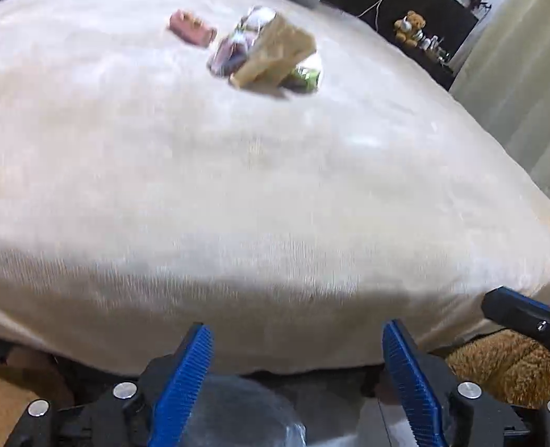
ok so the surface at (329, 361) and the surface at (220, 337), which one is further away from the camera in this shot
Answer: surface at (329, 361)
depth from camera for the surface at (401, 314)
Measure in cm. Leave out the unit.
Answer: 28
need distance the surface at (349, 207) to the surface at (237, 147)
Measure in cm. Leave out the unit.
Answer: 10
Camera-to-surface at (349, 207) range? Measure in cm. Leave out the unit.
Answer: 26
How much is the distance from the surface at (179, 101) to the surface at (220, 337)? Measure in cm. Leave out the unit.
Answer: 19
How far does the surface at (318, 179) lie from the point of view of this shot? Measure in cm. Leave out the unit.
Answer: 26
